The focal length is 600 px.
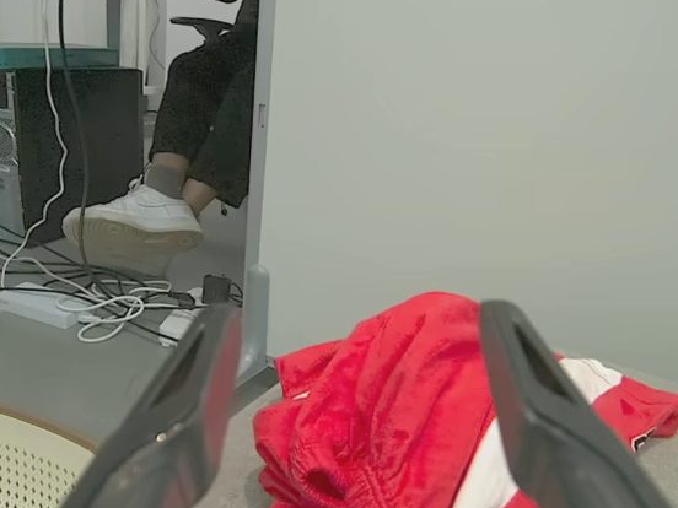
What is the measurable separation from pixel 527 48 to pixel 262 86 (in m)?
0.39

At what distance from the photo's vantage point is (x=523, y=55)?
29.16 inches

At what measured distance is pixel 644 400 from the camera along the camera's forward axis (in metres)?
0.40

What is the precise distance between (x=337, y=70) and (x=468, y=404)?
2.166ft

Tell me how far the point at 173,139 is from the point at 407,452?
1.43 m

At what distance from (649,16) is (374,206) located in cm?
42.1

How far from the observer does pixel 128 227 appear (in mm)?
1305

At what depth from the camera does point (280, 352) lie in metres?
1.02

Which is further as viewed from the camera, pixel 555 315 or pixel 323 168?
pixel 323 168

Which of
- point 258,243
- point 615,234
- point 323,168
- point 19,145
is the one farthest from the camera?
point 19,145

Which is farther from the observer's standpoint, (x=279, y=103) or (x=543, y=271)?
(x=279, y=103)

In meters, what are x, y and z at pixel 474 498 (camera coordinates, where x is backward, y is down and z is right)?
(-0.253, 0.106, 0.059)

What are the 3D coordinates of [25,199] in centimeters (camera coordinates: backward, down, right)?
(-157.4, -13.8, -79.7)

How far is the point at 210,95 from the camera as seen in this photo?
62.38 inches

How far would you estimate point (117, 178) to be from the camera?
1.71 metres

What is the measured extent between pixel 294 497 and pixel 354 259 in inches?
25.44

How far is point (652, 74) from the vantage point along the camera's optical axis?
0.68m

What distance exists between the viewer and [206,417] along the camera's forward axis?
0.272 ft

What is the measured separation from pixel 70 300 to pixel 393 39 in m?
0.89

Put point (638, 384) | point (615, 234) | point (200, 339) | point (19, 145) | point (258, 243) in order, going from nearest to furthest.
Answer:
point (200, 339) < point (638, 384) < point (615, 234) < point (258, 243) < point (19, 145)

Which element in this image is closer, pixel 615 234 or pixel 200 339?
pixel 200 339

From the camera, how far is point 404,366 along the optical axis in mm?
289

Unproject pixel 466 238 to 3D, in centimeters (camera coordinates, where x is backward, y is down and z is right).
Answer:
(-83.1, -2.1, 17.7)
